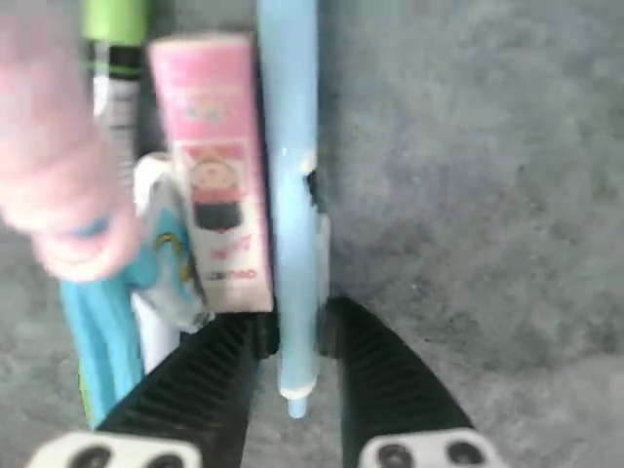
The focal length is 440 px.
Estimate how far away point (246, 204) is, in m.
0.091
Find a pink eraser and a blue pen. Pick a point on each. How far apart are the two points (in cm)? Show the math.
Pink eraser: at (202, 72), depth ≈ 7.8 cm
Blue pen: at (287, 21), depth ≈ 8.0 cm
Difference in the image plane ≈ 1.8 cm
Depth difference = 8.0 − 7.8 = 0.2 cm
Total distance = √(difference in the image plane² + depth difference²) = √(1.8² + 0.2²) = 1.8 cm
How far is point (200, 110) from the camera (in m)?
0.081
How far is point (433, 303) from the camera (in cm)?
11.8
